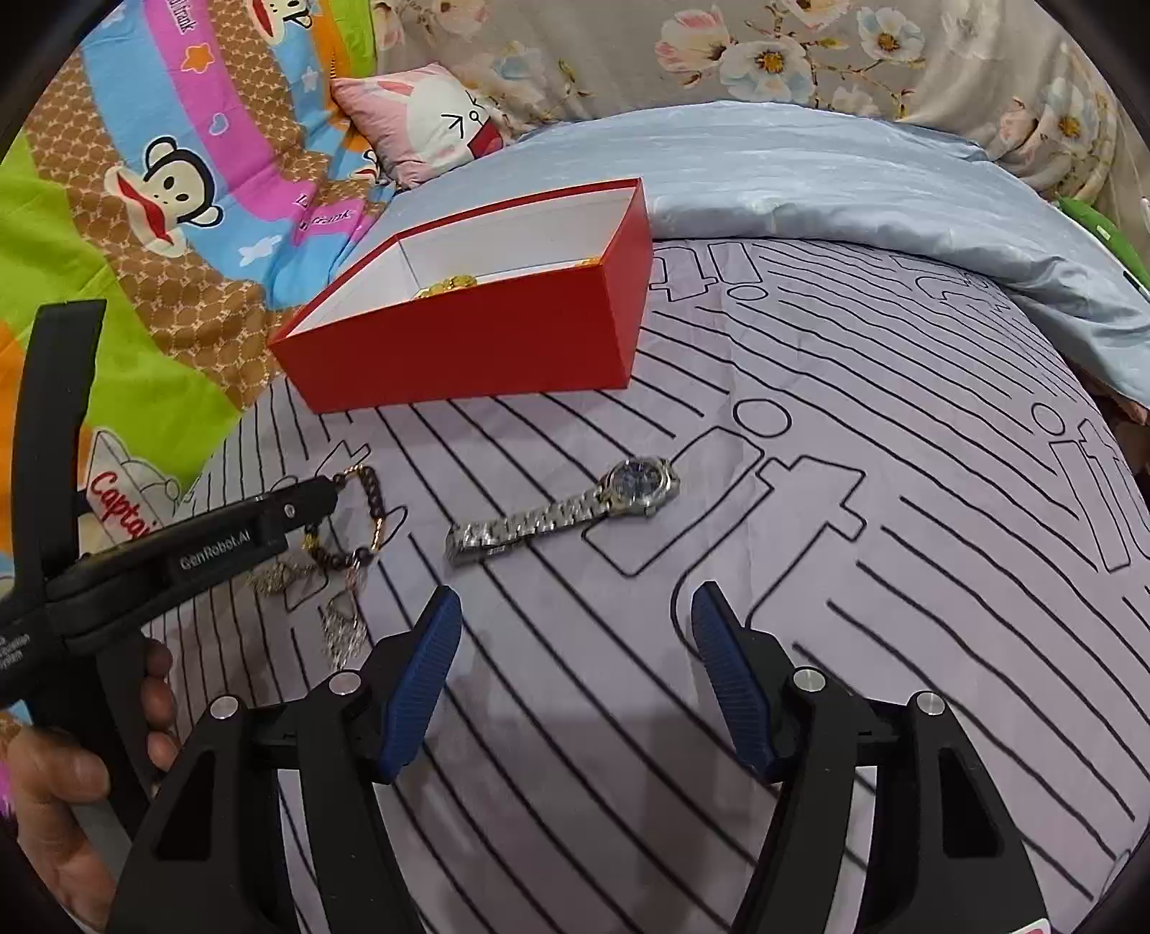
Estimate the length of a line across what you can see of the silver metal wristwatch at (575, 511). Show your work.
Physical size ≈ 9.5 cm
Edges: (449, 562), (675, 472)
Apparent size = √((675 − 449)² + (562 − 472)²) = 243 px
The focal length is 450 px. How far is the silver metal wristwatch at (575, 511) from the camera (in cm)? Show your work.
Depth = focal length × physical size / apparent size = 450 × 9.5 / 243 = 17.6 cm
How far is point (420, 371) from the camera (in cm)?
22.9
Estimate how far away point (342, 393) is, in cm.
25.5
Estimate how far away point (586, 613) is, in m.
0.146
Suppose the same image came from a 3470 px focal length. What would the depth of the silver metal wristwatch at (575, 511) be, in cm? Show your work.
Depth = focal length × physical size / apparent size = 3470 × 9.5 / 243 = 135.7 cm
